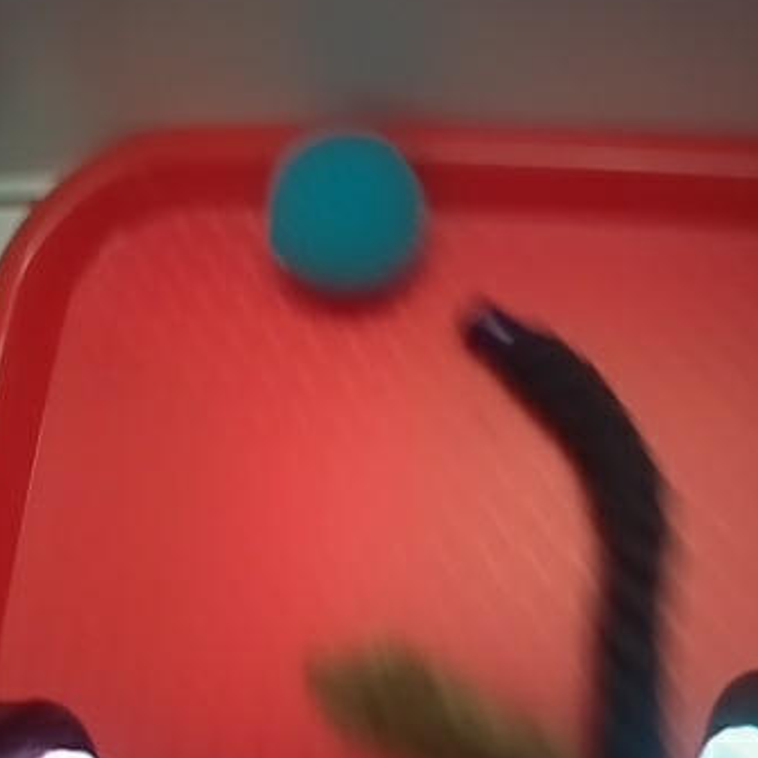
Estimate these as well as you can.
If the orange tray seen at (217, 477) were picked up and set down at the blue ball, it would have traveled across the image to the right.
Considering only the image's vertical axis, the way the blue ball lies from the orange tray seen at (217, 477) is up.
